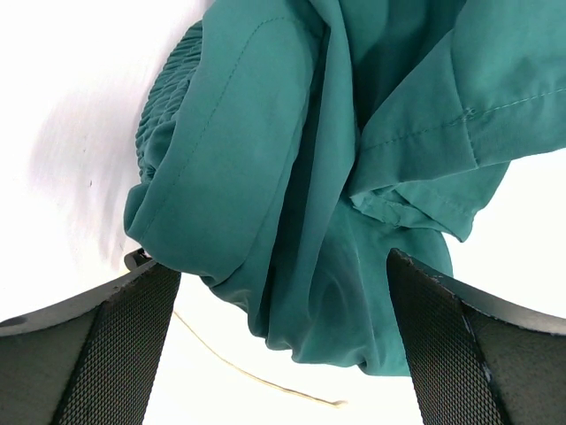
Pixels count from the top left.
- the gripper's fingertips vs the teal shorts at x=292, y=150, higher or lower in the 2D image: lower
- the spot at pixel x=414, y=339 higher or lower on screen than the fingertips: lower
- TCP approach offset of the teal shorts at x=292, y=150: 22mm
